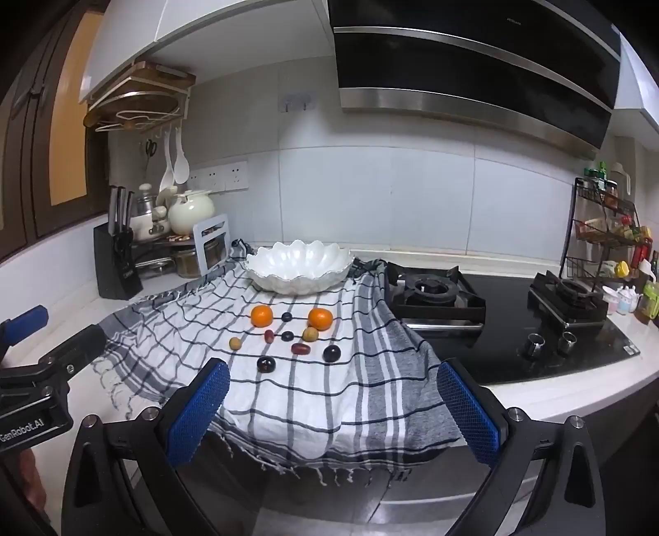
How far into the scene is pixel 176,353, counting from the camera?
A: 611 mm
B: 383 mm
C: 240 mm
B
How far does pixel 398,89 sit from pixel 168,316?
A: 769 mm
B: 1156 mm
A
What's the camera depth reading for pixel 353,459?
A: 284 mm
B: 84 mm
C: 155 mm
A
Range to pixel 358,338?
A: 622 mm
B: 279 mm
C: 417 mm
C
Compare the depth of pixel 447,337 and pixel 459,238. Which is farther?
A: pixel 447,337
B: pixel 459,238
B
